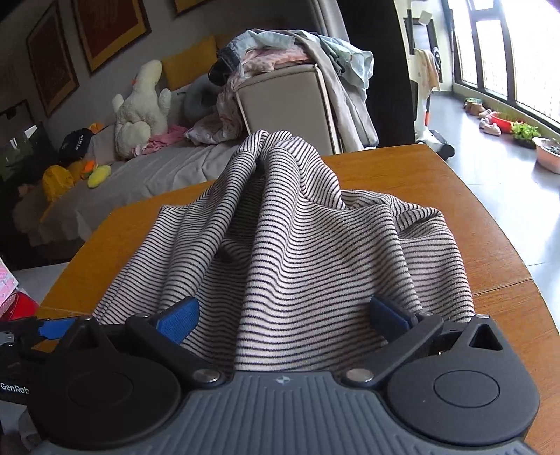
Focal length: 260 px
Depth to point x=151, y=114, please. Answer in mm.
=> about 1176 millimetres
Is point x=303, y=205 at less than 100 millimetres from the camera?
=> no
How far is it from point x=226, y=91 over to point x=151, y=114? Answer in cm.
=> about 75.1 centimetres
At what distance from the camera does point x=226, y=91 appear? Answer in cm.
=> about 70.5 centimetres
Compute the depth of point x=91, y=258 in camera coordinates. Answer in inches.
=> about 12.7 inches
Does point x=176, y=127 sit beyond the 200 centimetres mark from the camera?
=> no
